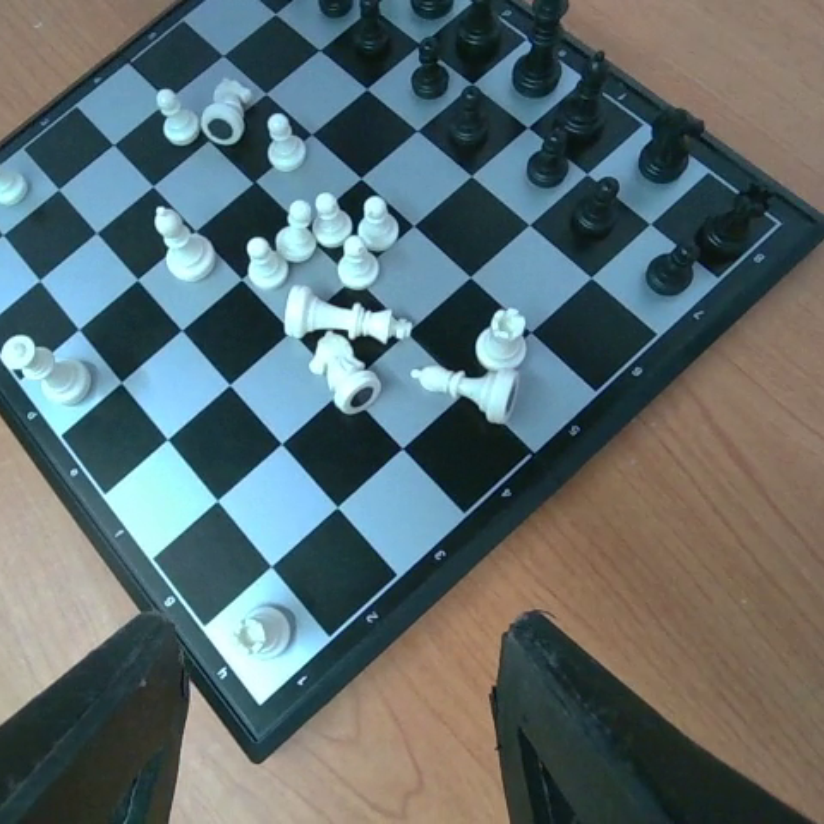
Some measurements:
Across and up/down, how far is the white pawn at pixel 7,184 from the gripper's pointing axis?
14.6 centimeters left, 3.4 centimeters up

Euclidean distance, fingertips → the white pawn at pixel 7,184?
approx. 27.6 centimeters

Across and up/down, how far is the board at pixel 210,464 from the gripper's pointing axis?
4.9 centimeters left, 5.6 centimeters down

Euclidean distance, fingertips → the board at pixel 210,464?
approx. 16.4 centimeters

